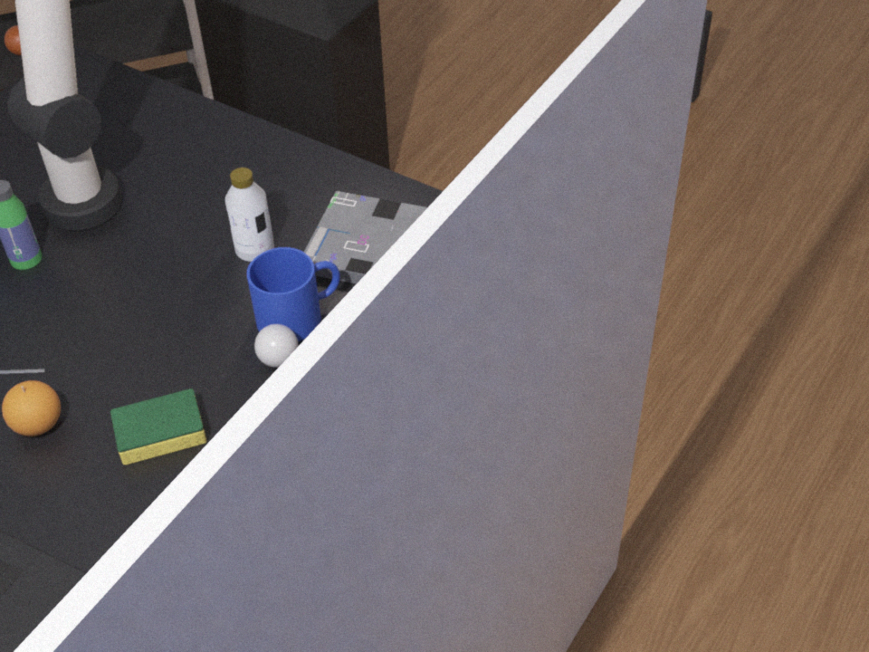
How far from the camera would you say the mug at 285,278 is?
=> 1.66 meters.
What's the spatial distance between the ball at 275,344 and the bottle at 248,215?
=> 0.22 meters.
Let me check the distance from the sponge at 157,426 to the mug at 285,278.
=> 0.29 meters.
which is nearer, the surface at 433,618 or the bottle at 248,215
=> The surface at 433,618.
